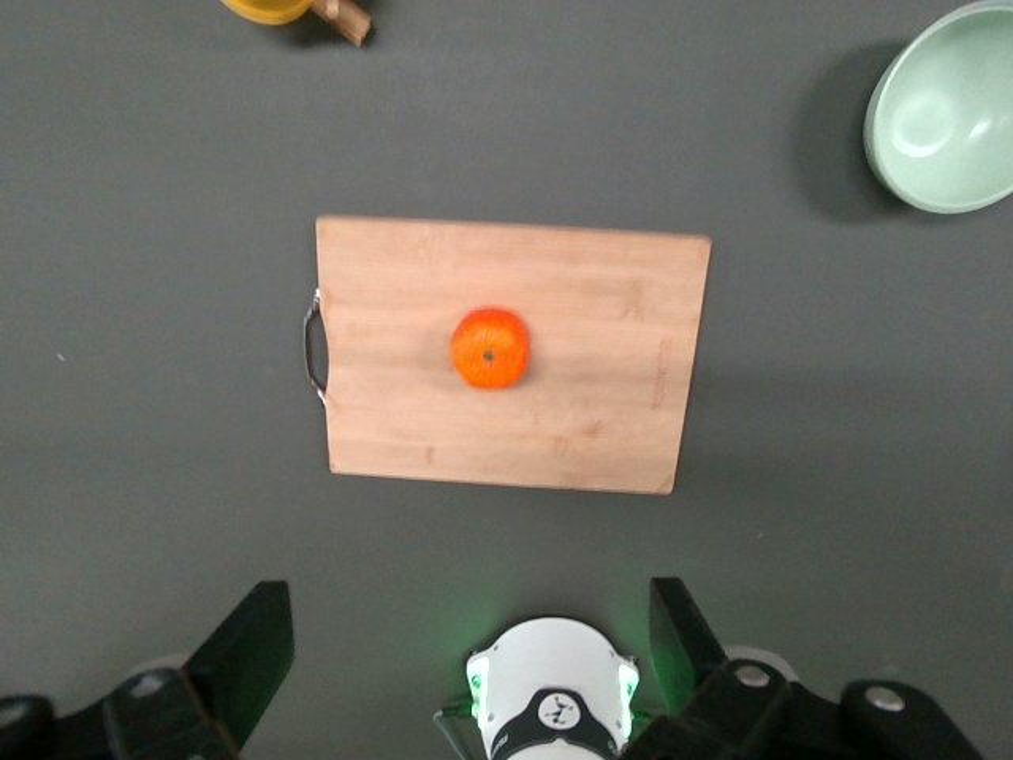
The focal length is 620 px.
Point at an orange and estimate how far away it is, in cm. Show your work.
Position in the image: (491, 341)
Endpoints: (489, 307), (489, 388)
Size in pixels = 388 - 307 = 81 px
Physical size ≈ 6.6 cm
Distance from the camera = focal length * physical size / size in pixels = 620 * 6.6 / 81 = 50.5 cm
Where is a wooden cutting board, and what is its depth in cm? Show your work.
Position in the image: (607, 300)
Endpoints: (329, 343), (690, 365)
Size in pixels = sqrt((690 - 329)^2 + (365 - 343)^2) = 362 px
Physical size ≈ 32.3 cm
Distance from the camera = focal length * physical size / size in pixels = 620 * 32.3 / 362 = 55.3 cm
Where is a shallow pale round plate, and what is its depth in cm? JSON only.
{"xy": [940, 106], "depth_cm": 46.8}
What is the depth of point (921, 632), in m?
0.64
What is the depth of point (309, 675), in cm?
69.0
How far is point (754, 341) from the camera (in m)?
0.55
